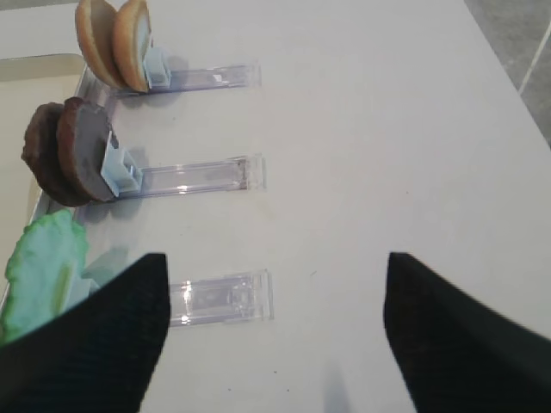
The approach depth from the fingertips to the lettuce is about 0.141 meters.
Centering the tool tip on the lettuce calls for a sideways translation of 0.150 meters left.
